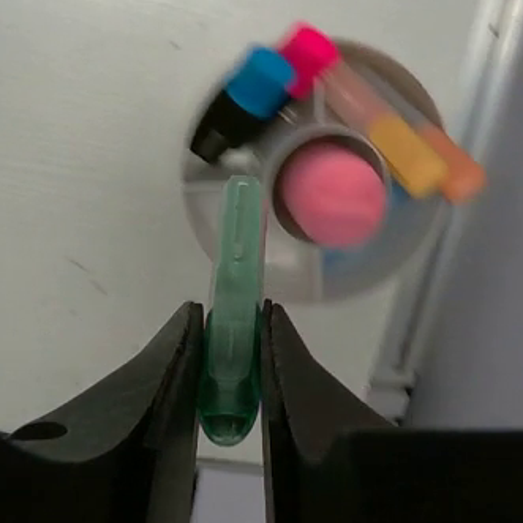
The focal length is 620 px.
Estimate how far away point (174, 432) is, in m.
0.089
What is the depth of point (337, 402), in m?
0.087
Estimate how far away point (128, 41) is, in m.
0.390
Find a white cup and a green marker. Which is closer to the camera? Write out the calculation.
White cup: at (367, 272), depth ~ 37.1 cm
Green marker: at (234, 293), depth ~ 14.2 cm
Depths: 14.2 < 37.1
Closer to the camera: green marker
